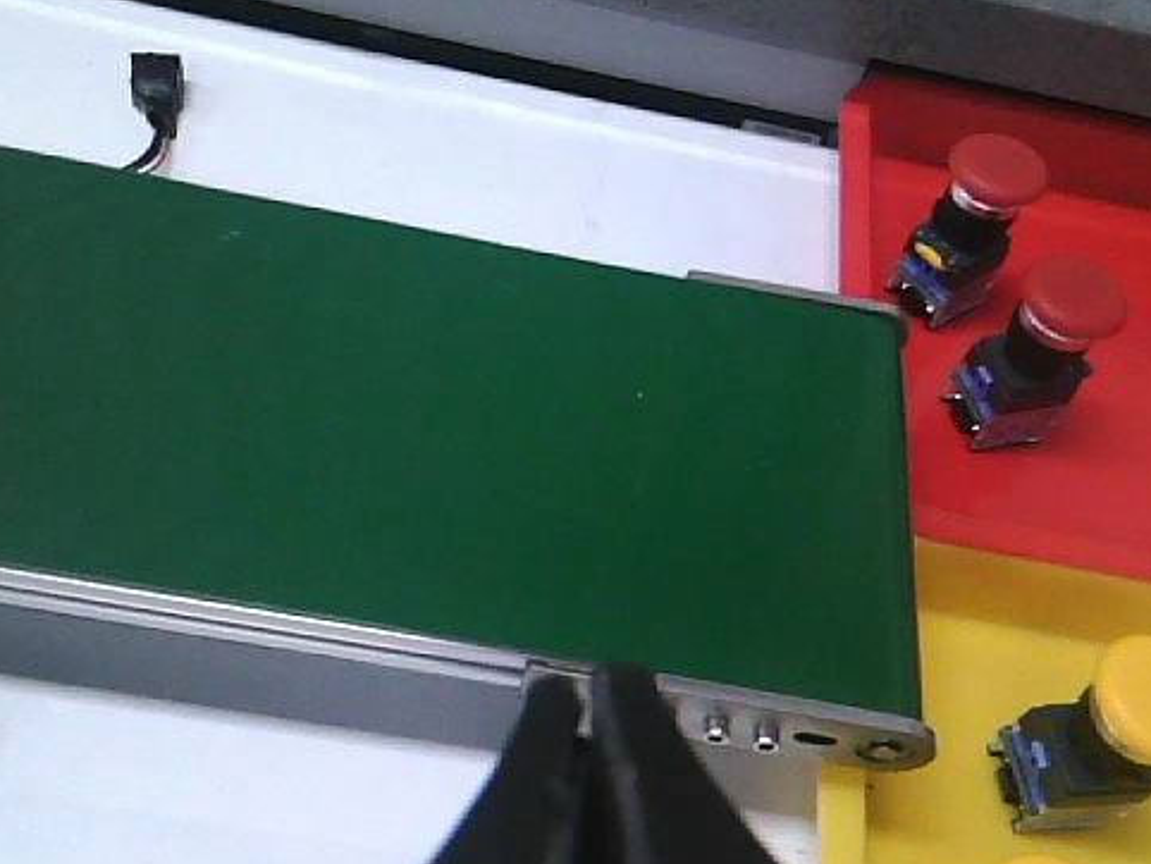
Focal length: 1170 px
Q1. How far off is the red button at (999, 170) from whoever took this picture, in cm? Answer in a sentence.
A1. In this image, the depth of the red button at (999, 170) is roughly 44.9 cm.

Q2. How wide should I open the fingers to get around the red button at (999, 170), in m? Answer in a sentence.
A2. The red button at (999, 170) is roughly 0.037 m across.

